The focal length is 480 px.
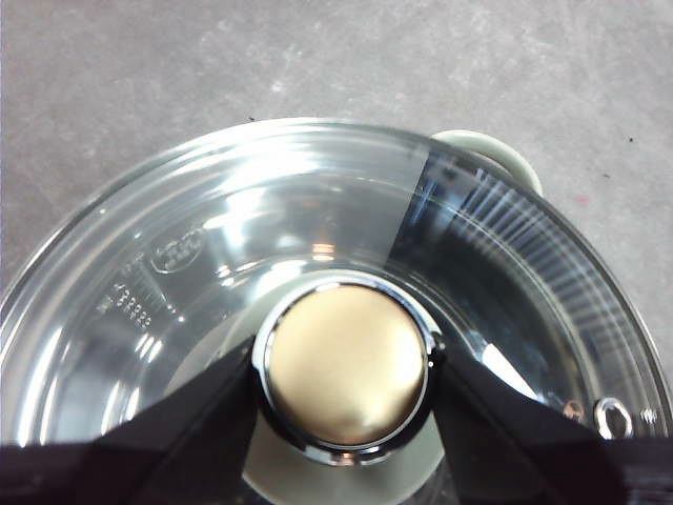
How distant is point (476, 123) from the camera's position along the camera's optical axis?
1.339ft

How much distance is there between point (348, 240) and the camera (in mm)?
233

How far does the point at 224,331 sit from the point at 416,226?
0.10m

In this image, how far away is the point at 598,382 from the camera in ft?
0.62

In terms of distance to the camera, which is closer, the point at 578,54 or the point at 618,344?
the point at 618,344

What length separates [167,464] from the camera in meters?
0.08

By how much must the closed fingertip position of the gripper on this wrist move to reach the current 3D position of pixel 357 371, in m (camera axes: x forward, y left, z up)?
(-0.026, -0.003, 0.000)

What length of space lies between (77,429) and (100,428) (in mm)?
10

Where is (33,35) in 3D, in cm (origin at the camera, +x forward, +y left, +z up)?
(40.4, 26.4, 18.5)

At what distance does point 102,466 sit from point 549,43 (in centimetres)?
51.1

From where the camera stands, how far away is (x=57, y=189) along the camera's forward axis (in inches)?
13.53

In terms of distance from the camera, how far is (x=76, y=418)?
0.598 ft

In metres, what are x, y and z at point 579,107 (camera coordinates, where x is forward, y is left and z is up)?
(0.427, -0.209, 0.129)

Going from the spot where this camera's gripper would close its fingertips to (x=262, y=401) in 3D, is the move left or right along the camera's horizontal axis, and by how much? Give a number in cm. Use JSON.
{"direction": "left", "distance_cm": 1.8}

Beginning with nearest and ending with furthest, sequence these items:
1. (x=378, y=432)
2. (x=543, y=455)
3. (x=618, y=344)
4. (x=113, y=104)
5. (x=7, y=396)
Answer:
1. (x=543, y=455)
2. (x=378, y=432)
3. (x=7, y=396)
4. (x=618, y=344)
5. (x=113, y=104)

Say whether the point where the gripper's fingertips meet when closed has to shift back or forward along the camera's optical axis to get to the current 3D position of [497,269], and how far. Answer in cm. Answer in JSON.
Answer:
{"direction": "forward", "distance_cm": 8.4}

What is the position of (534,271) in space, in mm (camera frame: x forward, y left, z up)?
(209, -83, -8)

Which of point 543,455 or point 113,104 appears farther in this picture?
point 113,104

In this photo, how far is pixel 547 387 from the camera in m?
0.20

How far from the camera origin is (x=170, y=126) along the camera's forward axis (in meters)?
0.38

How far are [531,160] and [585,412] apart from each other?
25.7cm

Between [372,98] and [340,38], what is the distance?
7.4 cm

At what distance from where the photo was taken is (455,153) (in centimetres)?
21.7

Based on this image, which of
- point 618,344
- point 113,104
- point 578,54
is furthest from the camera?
point 578,54

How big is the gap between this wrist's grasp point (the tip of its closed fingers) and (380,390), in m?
0.03

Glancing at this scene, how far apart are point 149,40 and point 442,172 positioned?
12.66 inches

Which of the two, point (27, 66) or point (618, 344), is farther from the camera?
point (27, 66)
